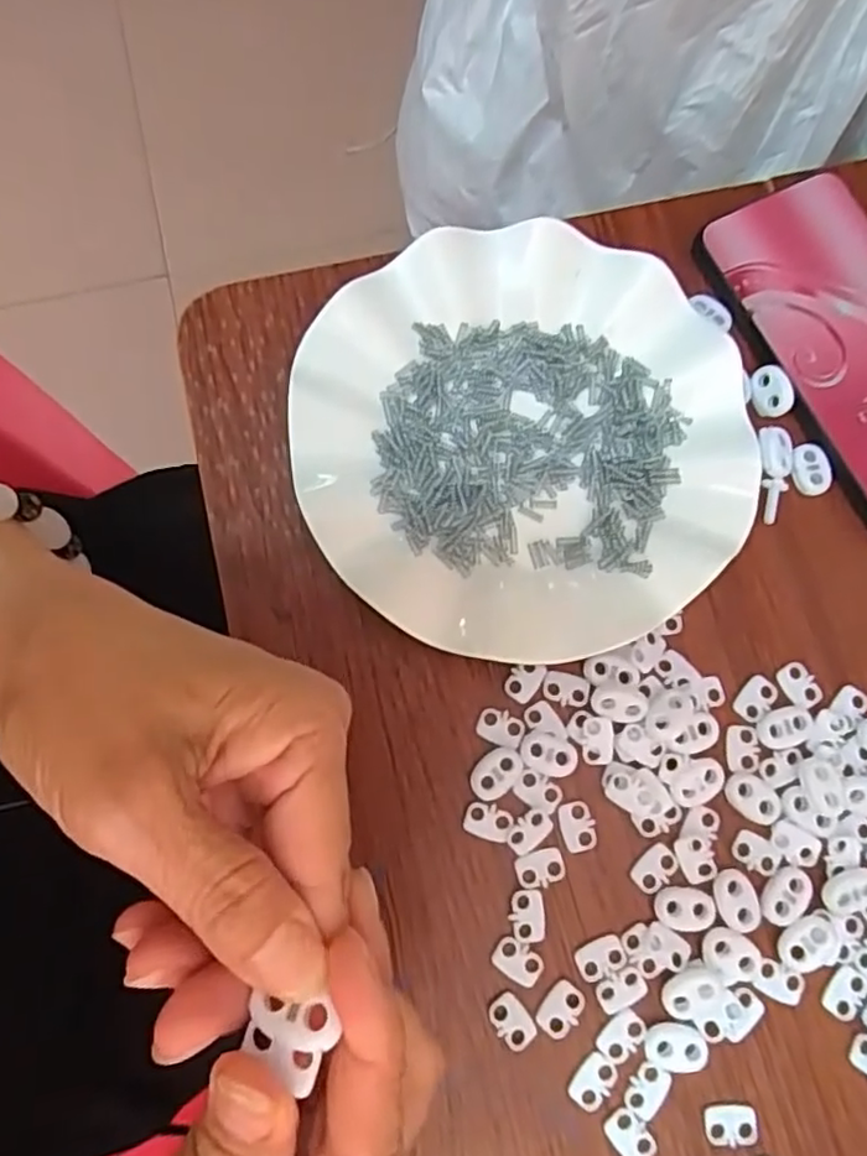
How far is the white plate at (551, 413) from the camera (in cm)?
30.9
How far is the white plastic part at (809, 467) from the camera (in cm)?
32.1
